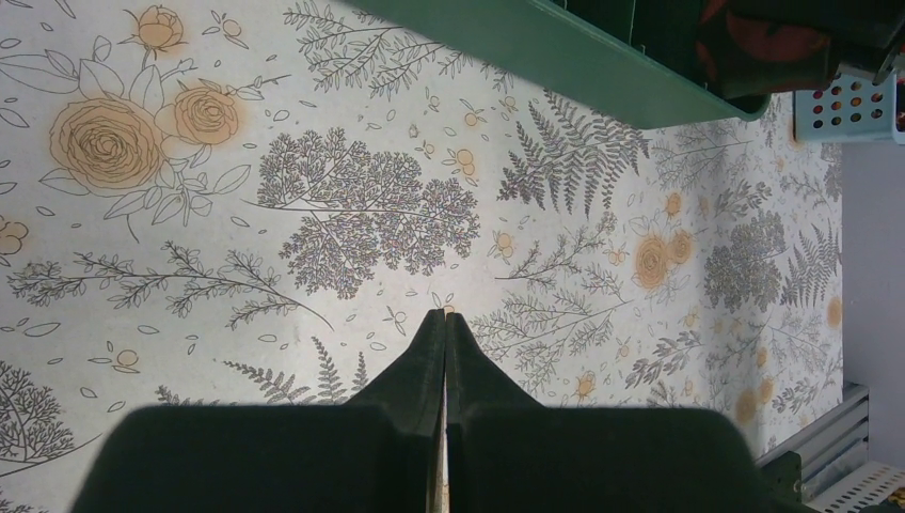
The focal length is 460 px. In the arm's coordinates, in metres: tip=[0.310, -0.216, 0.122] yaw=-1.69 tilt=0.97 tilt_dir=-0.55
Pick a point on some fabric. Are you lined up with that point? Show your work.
Fabric: at (287, 179)
Spot straight below the gripper: (338, 291)
Error right in the picture ≈ -0.026 m
Error up in the picture ≈ 0.058 m
Picture right, in the arm's axes = (cos(yaw), sin(yaw)) = (cos(-1.69), sin(-1.69)) = (-0.119, -0.993)
Picture up, in the arm's axes = (-sin(yaw), cos(yaw)) = (0.993, -0.119)
Move = error right × picture right + error up × picture up = -0.026 × (-0.119, -0.993) + 0.058 × (0.993, -0.119) = (0.061, 0.019) m
Target = tip + move = (0.310, -0.216) + (0.061, 0.019) = (0.371, -0.197) m
Distance to move = √(0.061² + 0.019²) = 0.064 m
Lined up (within 0.02 m)? 0.064 ≥ 0.02, so no
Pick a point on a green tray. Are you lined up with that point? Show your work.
Green tray: at (573, 53)
Spot straight below the gripper: (338, 291)
Error right in the picture ≈ 0.112 m
Error up in the picture ≈ 0.130 m
Picture right, in the arm's axes = (cos(yaw), sin(yaw)) = (cos(-1.69), sin(-1.69)) = (-0.119, -0.993)
Picture up, in the arm's axes = (-sin(yaw), cos(yaw)) = (0.993, -0.119)
Move = error right × picture right + error up × picture up = 0.112 × (-0.119, -0.993) + 0.130 × (0.993, -0.119) = (0.116, -0.127) m
Target = tip + move = (0.310, -0.216) + (0.116, -0.127) = (0.426, -0.343) m
Distance to move = √(0.116² + (-0.127)²) = 0.172 m
Lined up (within 0.02 m)? 0.172 ≥ 0.02, so no
